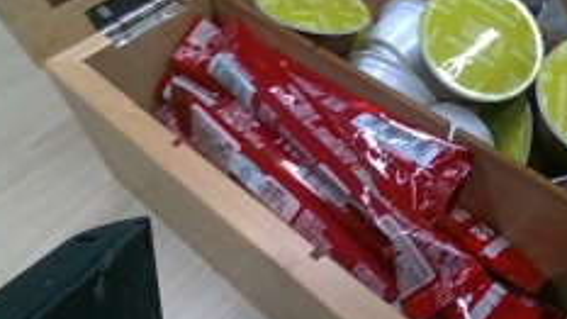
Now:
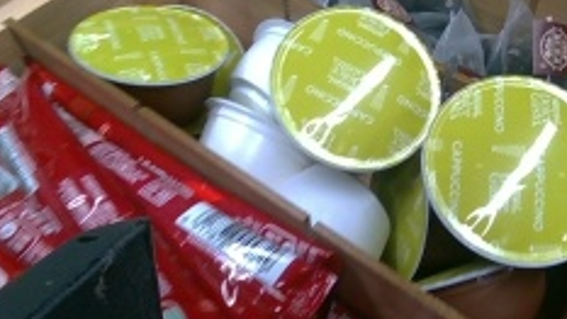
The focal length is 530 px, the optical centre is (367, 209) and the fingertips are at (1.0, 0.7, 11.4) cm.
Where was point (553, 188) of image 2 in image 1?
out of view
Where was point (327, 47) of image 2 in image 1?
[461, 9]
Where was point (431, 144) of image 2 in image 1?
[543, 77]
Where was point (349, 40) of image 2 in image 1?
[477, 5]
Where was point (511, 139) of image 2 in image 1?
out of view
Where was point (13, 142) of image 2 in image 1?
[230, 63]
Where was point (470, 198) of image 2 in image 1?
out of view
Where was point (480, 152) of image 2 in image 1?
out of view
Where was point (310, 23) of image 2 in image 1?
out of view
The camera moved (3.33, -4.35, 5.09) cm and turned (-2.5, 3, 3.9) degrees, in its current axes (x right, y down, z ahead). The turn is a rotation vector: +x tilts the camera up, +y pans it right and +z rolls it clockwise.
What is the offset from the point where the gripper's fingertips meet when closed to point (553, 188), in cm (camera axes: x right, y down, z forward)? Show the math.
Same point in image 1: out of view, so can't triangulate
Depth by eye ≈ 13.9 cm
Right of the camera = (x - centre x) · depth / focal length = (553 - 367) · 13.9 / 530 = 4.9 cm
Down from the camera = (y - centre y) · depth / focal length = (188 - 209) · 13.9 / 530 = -0.6 cm
From the fingertips = (right, down, depth) - fingertips = (4.9, -0.6, 13.9) - (1.0, 0.7, 11.4) = (3.9, -1.3, 2.5) cm
If I closed now, would that point be between the fingertips? no
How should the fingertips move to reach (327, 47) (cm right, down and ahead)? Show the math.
Same point in image 1: (461, 9)
Lens distortion: small
Corrected for the turn = (461, 9) rotated by (2.5, -3, -3.9) degrees = (419, -21)
Disparity in x = 419 - 327 = 92 px
Pixels from centre = 419 - 367 = 52 px
Depth = (focal length · move right - pixels from centre · move ahead) / disparity = (530 · 3.33 - 52 · 5.09) / 92 = (1764.9 - 264.68) / 92 = 1500.22 / 92 = 16.3 cm
Right of the camera = (x - centre x) · depth / focal length = (327 - 367) · 16.3 / 530 = -1.2 cm
Down from the camera = (y - centre y) · depth / focal length = (47 - 209) · 16.3 / 530 = -5.0 cm
From the fingertips = (right, down, depth) - fingertips = (-1.2, -5.0, 16.3) - (1.0, 0.7, 11.4) = (-2.2, -5.7, 4.9) cm
If I closed now, would that point be between the fingertips? no
